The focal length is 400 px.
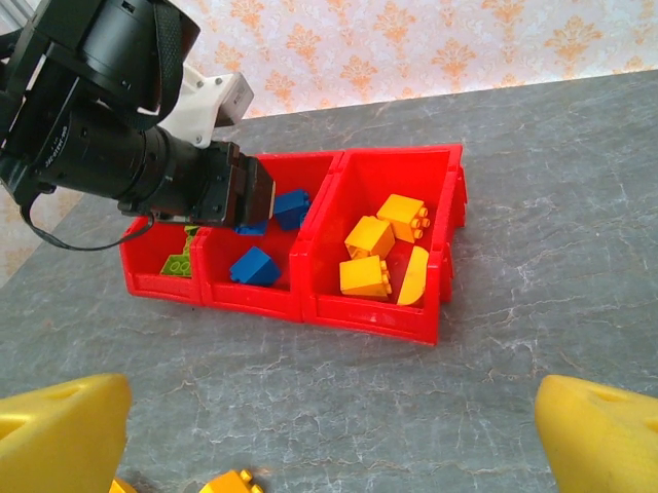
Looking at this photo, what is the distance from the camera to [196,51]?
67.7cm

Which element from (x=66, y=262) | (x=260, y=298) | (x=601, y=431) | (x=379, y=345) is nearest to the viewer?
(x=601, y=431)

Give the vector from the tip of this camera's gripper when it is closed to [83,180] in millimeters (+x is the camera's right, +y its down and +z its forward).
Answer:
(-149, -73, 144)

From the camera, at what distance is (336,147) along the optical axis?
0.571m

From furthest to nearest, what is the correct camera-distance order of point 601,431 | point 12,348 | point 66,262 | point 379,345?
point 66,262, point 12,348, point 379,345, point 601,431

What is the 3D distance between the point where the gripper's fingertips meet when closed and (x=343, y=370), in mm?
272

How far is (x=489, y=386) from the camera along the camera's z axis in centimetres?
30.6

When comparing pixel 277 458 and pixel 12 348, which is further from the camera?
pixel 12 348

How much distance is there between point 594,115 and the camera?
449 millimetres

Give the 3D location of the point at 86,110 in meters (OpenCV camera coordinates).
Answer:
(-0.140, -0.076, 0.227)

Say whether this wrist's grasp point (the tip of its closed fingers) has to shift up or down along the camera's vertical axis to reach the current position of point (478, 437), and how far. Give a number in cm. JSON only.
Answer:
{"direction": "down", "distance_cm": 10.4}

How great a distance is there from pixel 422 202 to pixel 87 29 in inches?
11.82

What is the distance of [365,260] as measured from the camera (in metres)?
0.377

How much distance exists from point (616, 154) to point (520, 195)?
0.342ft

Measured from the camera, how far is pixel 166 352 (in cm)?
43.5

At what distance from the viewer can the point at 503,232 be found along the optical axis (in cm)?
39.0

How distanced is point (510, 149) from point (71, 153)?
42.5cm

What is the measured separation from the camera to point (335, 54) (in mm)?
604

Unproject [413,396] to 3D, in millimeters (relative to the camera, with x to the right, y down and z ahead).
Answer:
(64, 123, 320)

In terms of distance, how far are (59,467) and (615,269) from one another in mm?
385

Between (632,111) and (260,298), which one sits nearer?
(260,298)

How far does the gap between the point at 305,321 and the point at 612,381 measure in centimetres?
23.8

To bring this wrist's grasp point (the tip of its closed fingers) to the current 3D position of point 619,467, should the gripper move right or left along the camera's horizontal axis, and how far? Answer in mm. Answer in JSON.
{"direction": "right", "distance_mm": 49}

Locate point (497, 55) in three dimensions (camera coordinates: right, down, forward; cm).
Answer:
(21.9, -25.1, 53.4)

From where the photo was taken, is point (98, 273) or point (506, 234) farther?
point (98, 273)

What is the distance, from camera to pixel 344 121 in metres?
0.609

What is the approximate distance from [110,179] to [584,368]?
352 millimetres
